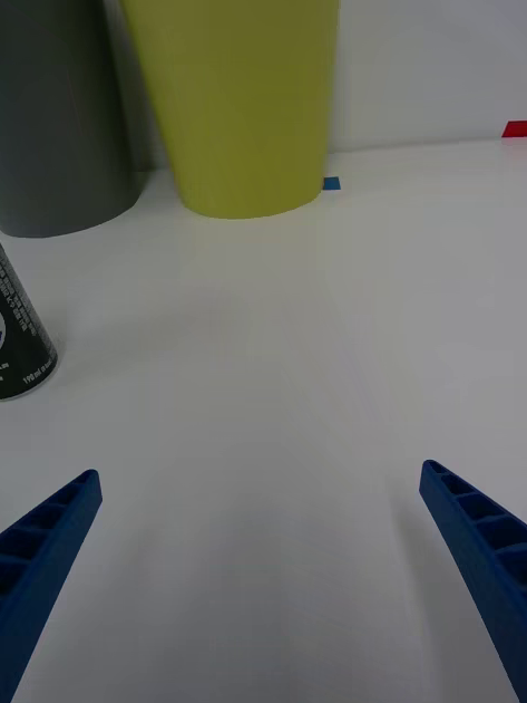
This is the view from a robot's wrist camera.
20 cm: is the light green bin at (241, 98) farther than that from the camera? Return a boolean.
True
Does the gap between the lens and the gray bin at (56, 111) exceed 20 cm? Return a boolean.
True
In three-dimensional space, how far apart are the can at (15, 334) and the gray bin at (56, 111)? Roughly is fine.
Just about 24 cm.
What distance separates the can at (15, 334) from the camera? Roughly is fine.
The can at (15, 334) sits about 24 cm away.
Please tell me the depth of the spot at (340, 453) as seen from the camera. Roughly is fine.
21 cm from the camera.
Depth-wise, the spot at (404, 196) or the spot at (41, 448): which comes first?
I'd say the spot at (41, 448).
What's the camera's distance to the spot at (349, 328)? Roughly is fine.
I'd estimate 28 cm.
